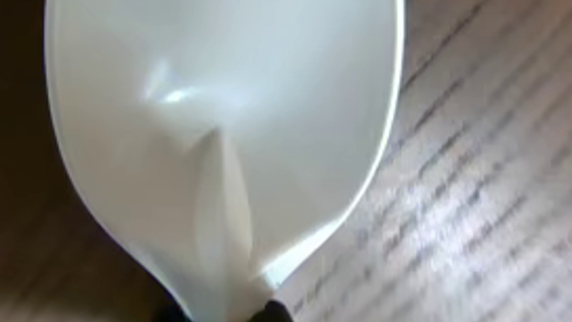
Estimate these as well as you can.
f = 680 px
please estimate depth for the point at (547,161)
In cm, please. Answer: Around 9.9 cm.
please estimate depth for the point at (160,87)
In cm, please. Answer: Around 7.8 cm.
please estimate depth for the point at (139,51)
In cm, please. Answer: Around 7.6 cm.
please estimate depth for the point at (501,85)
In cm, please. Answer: Around 9.3 cm.
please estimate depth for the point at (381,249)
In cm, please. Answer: Around 10.1 cm.
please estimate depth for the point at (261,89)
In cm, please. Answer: Around 8.1 cm.
